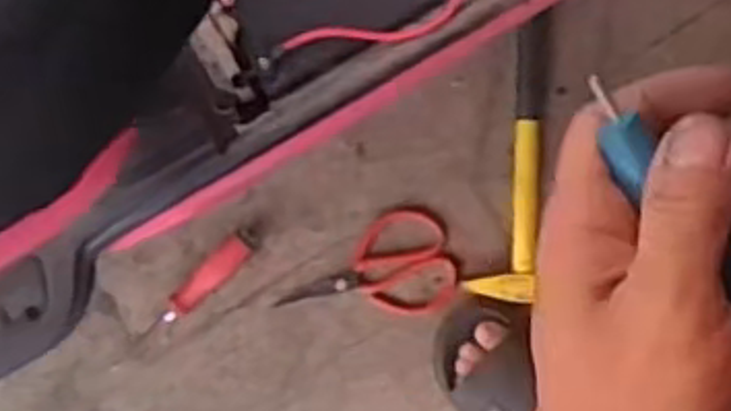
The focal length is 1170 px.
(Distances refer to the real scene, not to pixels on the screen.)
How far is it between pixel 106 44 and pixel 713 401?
300 mm

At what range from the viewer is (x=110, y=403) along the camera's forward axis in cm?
124.7

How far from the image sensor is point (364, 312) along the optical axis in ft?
4.00

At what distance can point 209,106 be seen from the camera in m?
0.89

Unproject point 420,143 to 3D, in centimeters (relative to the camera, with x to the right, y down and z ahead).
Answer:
(5.6, -6.3, 120.8)

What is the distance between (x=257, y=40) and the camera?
0.89 m

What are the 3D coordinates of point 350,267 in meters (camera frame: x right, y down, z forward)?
(-0.016, 0.065, 1.216)

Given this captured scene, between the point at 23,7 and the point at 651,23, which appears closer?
the point at 23,7

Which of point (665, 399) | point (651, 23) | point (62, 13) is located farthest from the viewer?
point (651, 23)

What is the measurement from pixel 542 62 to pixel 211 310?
42.7 cm

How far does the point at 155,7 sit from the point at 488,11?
41.3 centimetres

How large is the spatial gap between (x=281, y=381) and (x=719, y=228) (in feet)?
3.15

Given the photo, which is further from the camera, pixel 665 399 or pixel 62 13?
pixel 62 13

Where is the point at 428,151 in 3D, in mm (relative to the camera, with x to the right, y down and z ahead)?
(64, -54, 1210)

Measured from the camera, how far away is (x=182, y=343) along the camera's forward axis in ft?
4.08

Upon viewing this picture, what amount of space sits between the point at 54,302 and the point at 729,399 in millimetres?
732

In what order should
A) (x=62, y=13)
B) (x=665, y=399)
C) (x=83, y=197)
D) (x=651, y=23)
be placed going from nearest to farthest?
(x=665, y=399)
(x=62, y=13)
(x=83, y=197)
(x=651, y=23)

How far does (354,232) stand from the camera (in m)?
1.22

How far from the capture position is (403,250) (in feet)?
4.02

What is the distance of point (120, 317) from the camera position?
1.27 meters

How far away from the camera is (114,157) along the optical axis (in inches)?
31.73

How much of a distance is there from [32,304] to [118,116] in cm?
48.9
